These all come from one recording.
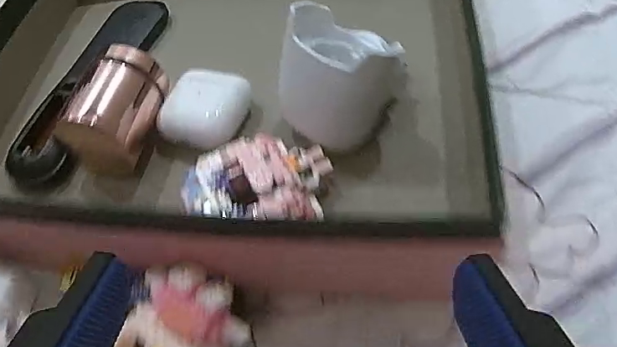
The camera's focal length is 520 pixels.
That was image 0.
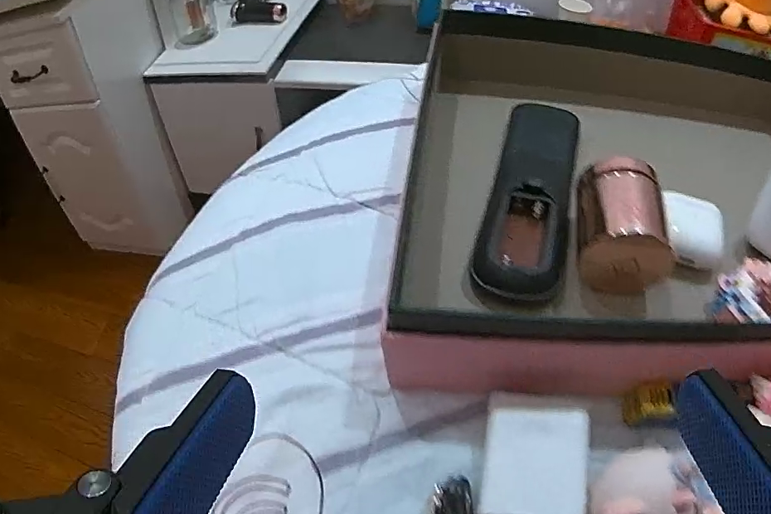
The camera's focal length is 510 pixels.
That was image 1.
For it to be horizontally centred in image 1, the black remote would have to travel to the left.
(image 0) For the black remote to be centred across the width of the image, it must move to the right.
